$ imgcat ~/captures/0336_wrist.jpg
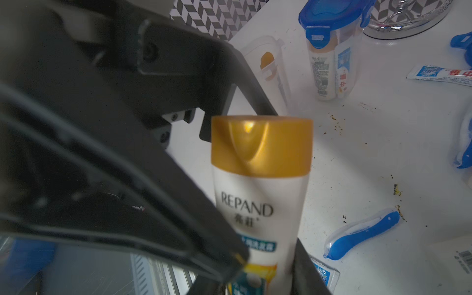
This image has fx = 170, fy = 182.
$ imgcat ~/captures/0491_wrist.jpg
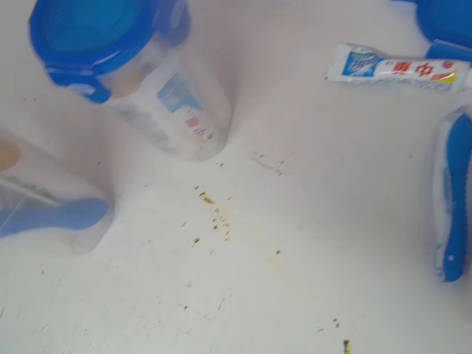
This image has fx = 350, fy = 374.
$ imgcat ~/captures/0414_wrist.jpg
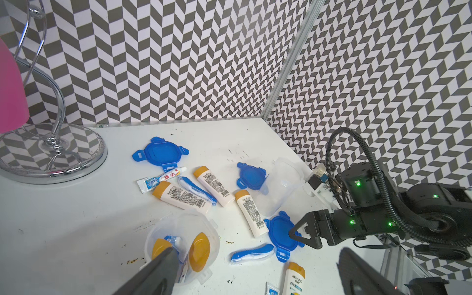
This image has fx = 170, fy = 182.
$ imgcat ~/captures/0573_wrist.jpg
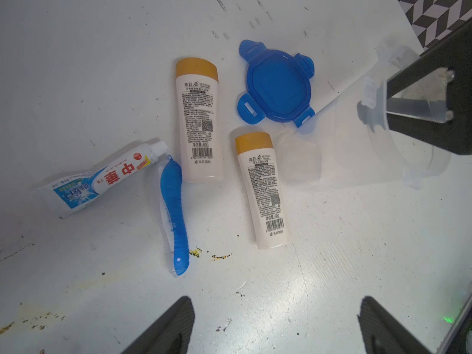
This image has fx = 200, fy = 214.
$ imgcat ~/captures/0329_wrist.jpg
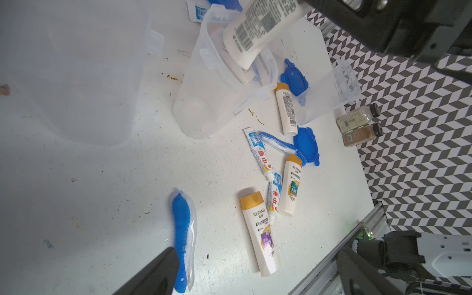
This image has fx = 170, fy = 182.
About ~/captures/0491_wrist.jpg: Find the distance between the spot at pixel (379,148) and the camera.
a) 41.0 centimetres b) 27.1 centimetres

b)

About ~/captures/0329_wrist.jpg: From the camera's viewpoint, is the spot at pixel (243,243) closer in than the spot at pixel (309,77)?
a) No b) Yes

b)

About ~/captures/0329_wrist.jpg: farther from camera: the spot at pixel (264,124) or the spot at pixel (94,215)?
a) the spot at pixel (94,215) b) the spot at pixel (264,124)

b)

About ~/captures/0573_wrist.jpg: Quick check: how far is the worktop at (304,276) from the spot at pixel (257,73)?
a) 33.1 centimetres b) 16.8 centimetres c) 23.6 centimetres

c)

